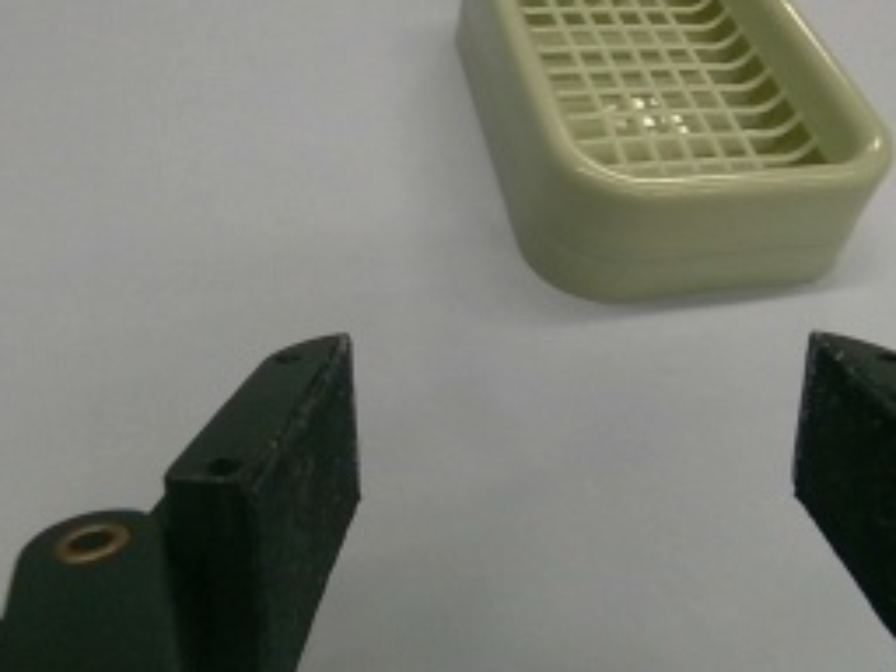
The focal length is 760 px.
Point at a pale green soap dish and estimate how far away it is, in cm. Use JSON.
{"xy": [687, 141], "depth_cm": 19.4}
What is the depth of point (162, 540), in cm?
6.5
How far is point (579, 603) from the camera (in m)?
0.139
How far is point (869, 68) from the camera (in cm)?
25.0
